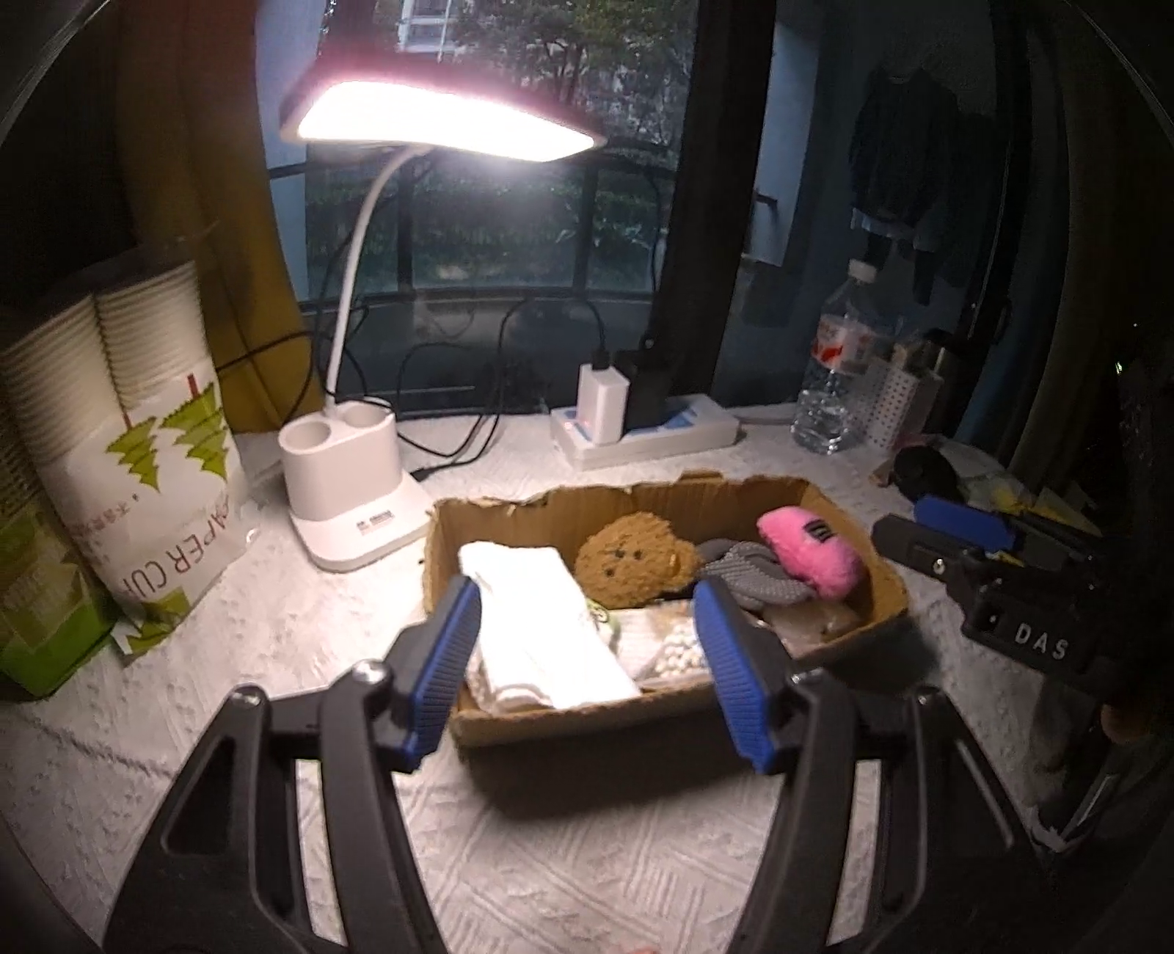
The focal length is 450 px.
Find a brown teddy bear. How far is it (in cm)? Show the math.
Pixel: (632, 562)
Opposite edges: (619, 518), (650, 603)
Size in pixels = sqrt((650 - 619)**2 + (603 - 518)**2) = 90 px
Actual size ~ 5.3 cm
Distance = focal length * actual size / size in pixels = 450 * 5.3 / 90 = 26.5 cm
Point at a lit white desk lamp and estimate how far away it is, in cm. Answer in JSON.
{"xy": [353, 485], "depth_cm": 29.1}
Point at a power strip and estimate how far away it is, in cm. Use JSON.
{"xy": [646, 441], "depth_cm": 40.7}
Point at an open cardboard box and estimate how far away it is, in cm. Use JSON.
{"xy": [575, 719], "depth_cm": 16.2}
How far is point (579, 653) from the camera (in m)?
0.195
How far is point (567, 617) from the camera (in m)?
0.211
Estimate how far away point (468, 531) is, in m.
0.249
